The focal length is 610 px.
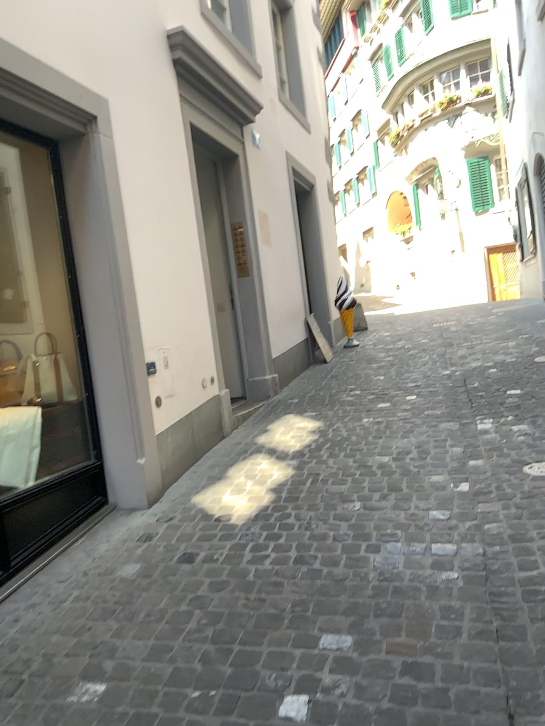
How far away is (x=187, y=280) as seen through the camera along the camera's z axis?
416 centimetres

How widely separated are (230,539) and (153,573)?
393mm

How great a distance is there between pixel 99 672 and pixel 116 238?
2.19m

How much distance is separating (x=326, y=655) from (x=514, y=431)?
2234 mm

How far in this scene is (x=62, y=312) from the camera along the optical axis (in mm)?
3523

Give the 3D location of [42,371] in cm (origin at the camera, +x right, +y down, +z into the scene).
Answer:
(-133, 6, 349)

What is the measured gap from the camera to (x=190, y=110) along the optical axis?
182 inches

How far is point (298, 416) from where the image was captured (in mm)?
4852

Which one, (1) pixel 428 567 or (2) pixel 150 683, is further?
(1) pixel 428 567

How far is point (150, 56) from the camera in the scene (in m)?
3.97

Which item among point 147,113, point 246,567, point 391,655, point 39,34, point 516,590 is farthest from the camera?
point 147,113

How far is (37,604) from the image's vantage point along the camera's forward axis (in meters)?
2.47

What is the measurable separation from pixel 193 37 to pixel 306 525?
3.68 meters

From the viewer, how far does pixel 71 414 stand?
10.9 feet

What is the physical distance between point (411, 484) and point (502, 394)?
67.0 inches

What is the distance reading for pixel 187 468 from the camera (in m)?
3.94

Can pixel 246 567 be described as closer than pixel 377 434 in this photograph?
Yes

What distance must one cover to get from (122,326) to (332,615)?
194cm

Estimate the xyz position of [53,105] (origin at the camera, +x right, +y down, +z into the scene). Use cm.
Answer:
(-108, -126, 298)

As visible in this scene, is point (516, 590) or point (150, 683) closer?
point (150, 683)

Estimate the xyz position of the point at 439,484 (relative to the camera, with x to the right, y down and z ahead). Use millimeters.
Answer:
(852, 636, 3105)

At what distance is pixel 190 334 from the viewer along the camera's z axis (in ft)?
13.7

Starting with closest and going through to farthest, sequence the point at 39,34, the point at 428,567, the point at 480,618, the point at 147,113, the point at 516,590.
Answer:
the point at 480,618 < the point at 516,590 < the point at 428,567 < the point at 39,34 < the point at 147,113
